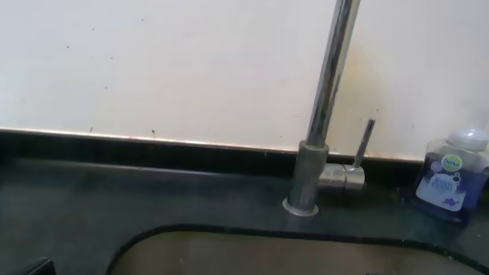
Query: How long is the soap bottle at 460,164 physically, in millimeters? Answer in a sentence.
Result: Judging from the image, the soap bottle at 460,164 is about 128 mm long.
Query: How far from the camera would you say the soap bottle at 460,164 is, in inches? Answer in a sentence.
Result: The soap bottle at 460,164 is at a depth of 16.2 in.
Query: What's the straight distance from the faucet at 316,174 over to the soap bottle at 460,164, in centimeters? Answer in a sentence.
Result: The 3D distance between the faucet at 316,174 and the soap bottle at 460,164 comes to 19.7 cm.
